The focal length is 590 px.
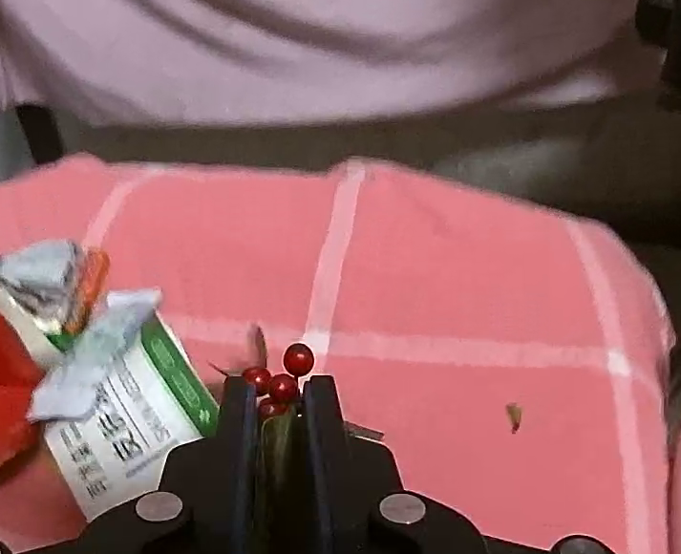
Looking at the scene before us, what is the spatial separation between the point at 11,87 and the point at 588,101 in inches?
42.41

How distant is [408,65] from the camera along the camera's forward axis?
0.883 metres

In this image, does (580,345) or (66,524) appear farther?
(580,345)

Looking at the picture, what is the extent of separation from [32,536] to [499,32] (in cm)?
89.5

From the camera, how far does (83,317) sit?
21.1 centimetres

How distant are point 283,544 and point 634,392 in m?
0.135

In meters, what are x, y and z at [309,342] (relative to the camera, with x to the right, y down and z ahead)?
(-0.010, 0.022, 0.200)

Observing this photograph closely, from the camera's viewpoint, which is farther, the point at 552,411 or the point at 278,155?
the point at 278,155

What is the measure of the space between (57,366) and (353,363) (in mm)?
95

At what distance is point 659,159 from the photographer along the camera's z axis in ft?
3.230

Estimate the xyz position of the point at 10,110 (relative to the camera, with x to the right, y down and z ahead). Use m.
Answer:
(-0.728, -0.368, 1.120)

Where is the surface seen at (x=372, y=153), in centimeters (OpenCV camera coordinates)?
(6.1, -23.1, 108.8)

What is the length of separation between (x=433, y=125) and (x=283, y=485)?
0.988m

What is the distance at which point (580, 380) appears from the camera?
0.180 metres

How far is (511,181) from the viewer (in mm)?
1075

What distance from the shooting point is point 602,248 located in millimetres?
245

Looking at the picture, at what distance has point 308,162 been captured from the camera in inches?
44.42

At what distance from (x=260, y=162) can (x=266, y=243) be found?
93.6cm

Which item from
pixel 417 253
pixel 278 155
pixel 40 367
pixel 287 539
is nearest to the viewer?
pixel 287 539

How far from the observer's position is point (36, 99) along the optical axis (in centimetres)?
99.1

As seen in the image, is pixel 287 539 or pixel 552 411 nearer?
pixel 287 539

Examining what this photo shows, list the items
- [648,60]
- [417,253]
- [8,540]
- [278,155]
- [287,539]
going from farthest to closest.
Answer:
[278,155] > [648,60] > [417,253] > [8,540] > [287,539]

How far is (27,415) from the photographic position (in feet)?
0.495
